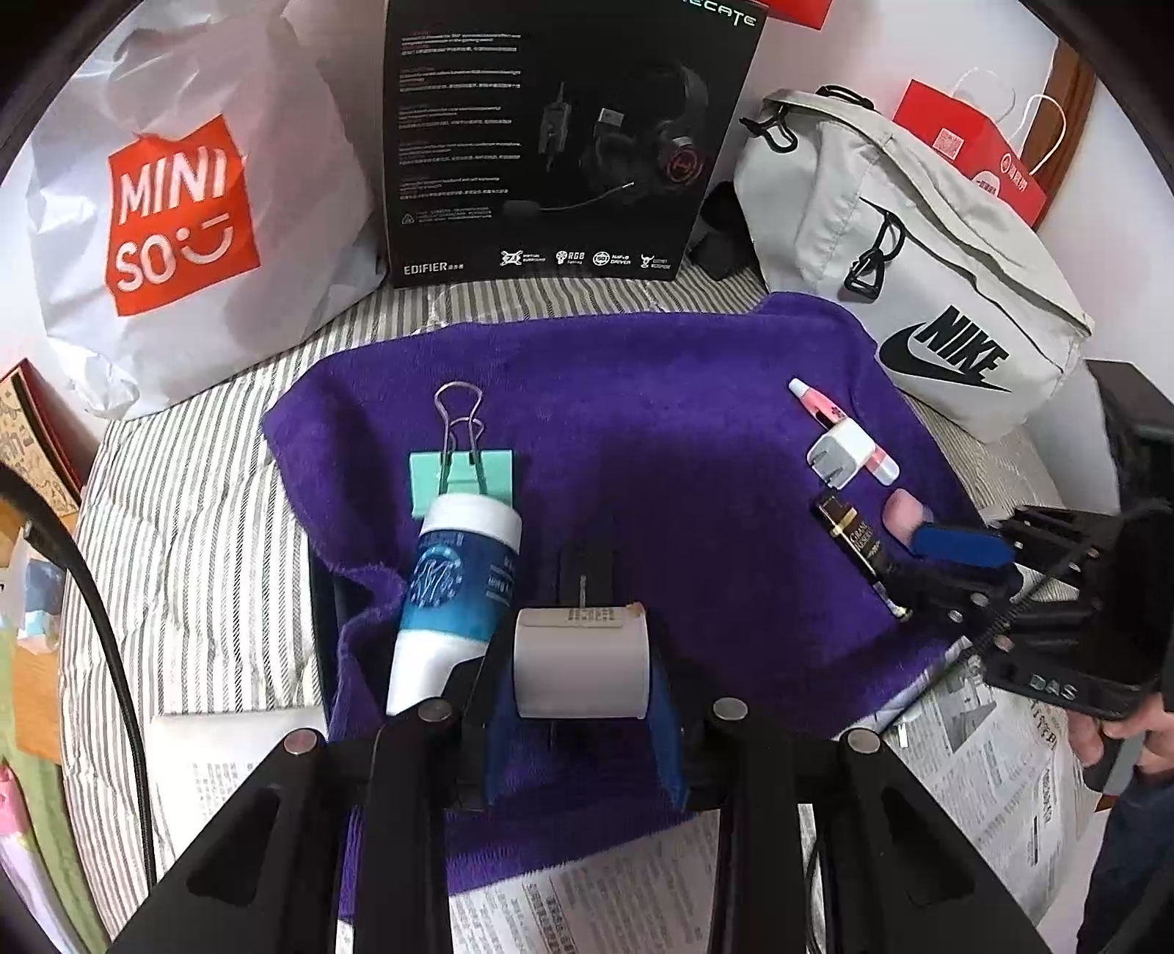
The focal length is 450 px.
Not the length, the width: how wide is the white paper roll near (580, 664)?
1.2 in, roughly.
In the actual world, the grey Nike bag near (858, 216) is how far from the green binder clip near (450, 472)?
It comes to 11.7 in.
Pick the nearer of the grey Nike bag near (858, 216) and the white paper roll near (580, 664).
It's the white paper roll.
